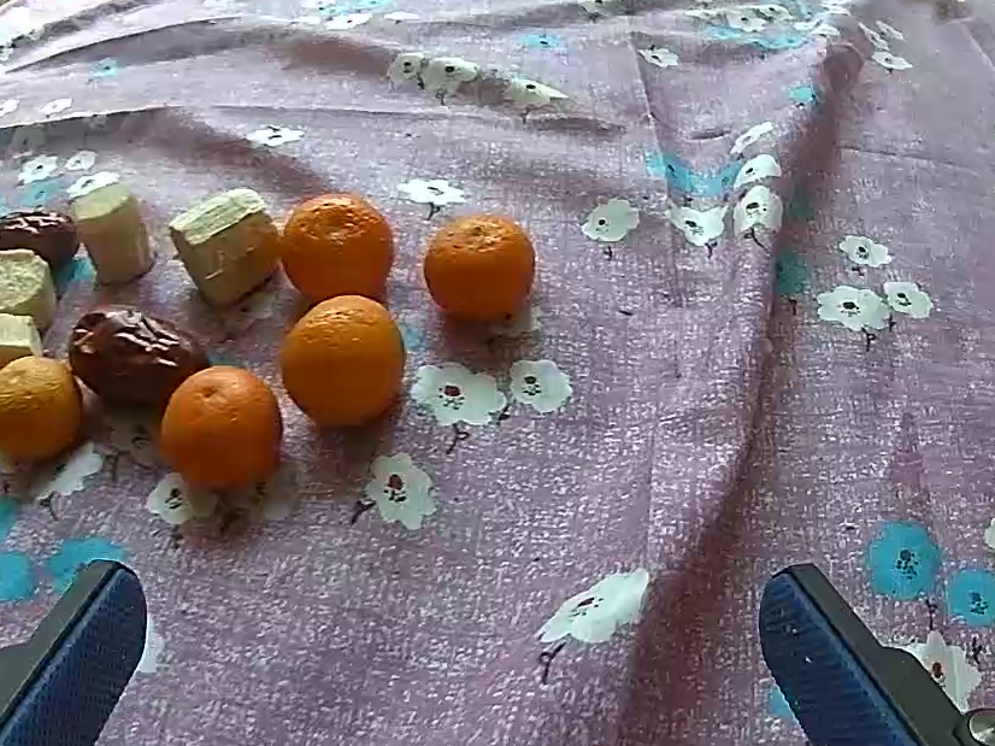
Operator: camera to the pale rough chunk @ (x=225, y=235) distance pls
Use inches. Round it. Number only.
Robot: 9
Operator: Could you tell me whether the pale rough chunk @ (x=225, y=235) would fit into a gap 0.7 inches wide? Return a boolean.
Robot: False
